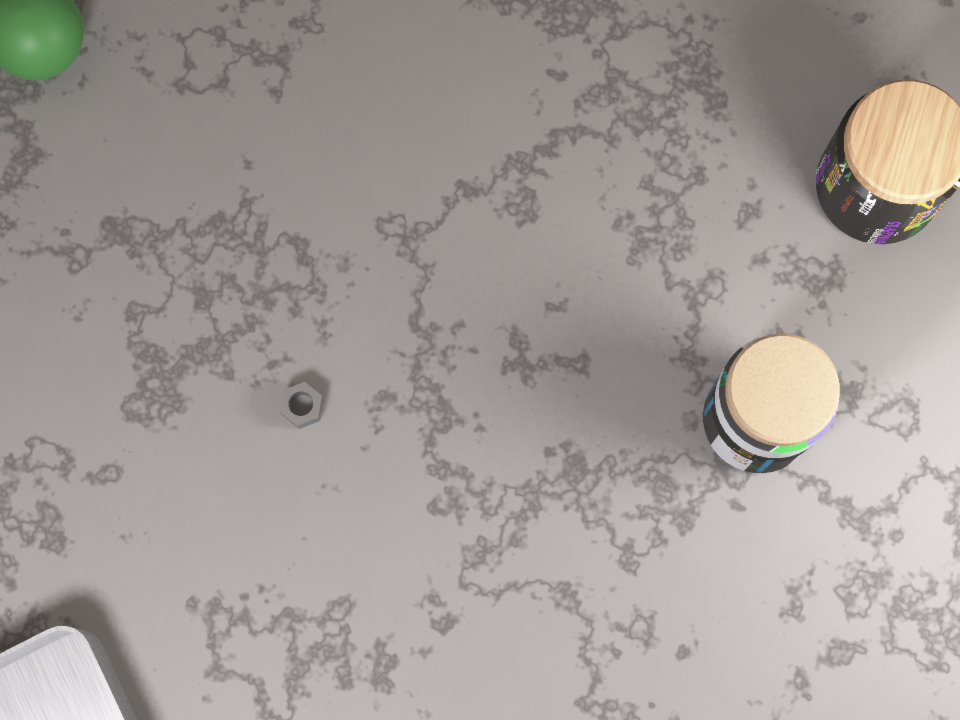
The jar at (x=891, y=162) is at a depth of 1.127 m.
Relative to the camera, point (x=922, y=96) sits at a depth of 1.135 m.
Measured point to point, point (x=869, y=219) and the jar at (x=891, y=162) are 0.054 m apart.
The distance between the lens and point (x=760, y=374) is 1.088 m.
